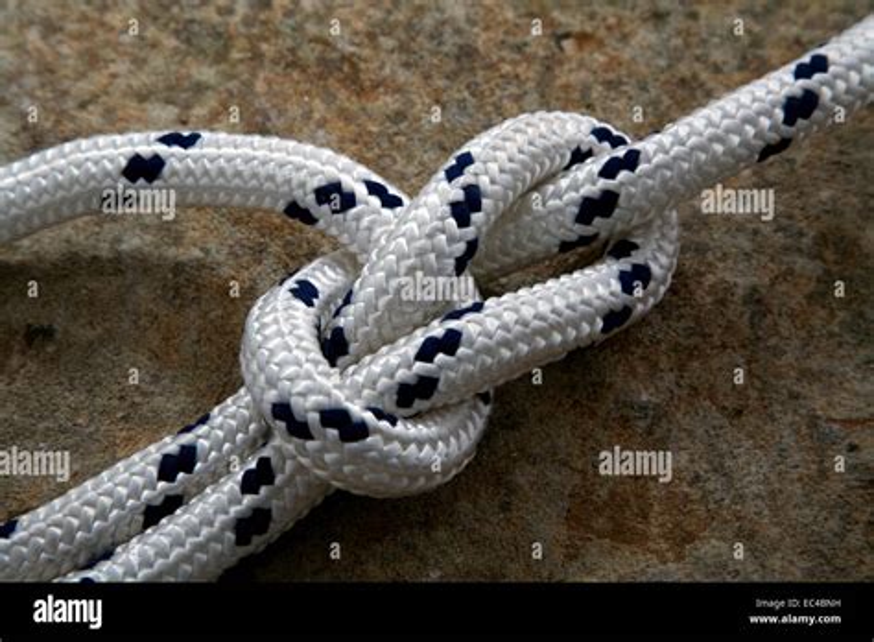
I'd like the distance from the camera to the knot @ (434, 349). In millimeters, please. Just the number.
280
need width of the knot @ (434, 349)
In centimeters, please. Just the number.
3.8
